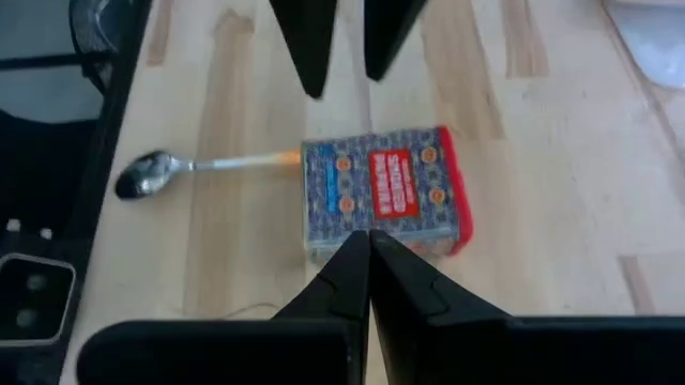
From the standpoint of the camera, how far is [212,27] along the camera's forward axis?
0.962 ft

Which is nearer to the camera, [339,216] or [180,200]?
[339,216]

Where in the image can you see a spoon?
(202, 166)

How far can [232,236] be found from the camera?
21.9 centimetres

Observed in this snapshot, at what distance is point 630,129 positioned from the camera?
0.223m

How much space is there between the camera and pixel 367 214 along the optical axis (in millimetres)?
171

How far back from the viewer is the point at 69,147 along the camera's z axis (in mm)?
255

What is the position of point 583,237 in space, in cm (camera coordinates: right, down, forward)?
(14.2, 2.8, 20.0)

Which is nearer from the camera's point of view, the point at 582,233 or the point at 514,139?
the point at 582,233

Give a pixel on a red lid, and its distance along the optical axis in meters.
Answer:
[459, 193], 0.169 meters

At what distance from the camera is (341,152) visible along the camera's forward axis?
18.5cm

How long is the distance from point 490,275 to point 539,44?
0.179 meters

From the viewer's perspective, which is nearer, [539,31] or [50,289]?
[50,289]

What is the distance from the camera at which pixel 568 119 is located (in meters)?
0.230

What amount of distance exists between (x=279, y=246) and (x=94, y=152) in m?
0.160

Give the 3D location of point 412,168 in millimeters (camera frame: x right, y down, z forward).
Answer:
(37, -11, 178)

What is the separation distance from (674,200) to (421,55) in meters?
0.184

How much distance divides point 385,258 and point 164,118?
0.779 feet

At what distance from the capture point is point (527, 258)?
0.651 feet
